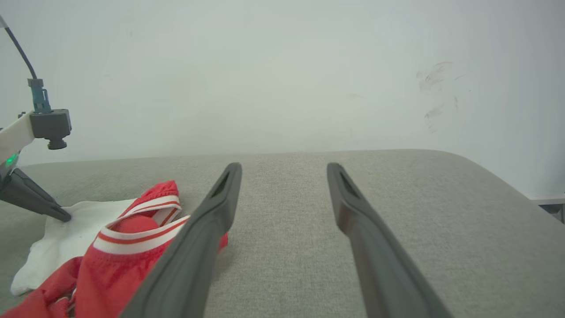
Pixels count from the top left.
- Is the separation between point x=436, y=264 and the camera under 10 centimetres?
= no
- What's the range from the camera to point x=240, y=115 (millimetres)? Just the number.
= 588
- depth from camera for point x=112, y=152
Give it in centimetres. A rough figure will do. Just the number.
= 66
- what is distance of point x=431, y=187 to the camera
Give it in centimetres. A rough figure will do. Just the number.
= 31
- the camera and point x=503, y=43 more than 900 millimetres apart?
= no
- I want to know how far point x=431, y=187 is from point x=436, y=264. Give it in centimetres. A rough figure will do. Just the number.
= 14
